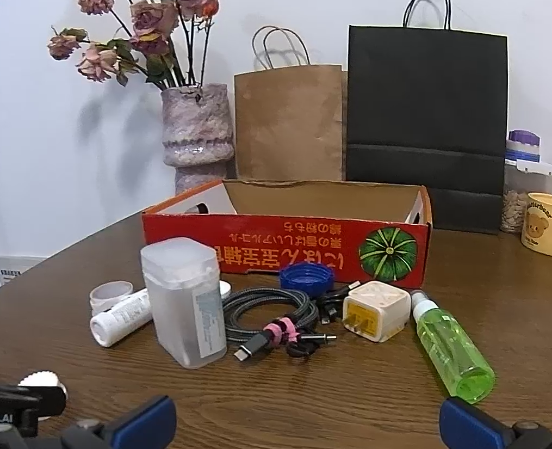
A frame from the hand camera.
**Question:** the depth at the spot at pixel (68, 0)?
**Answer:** 85.3 cm.

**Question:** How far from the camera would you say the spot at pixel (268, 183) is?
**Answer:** 66.3 cm.

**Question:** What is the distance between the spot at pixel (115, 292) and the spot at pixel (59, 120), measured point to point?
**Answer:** 78.9 cm.

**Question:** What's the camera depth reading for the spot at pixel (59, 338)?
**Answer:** 33.8 cm.

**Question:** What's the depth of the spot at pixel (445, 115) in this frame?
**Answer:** 57.9 cm.

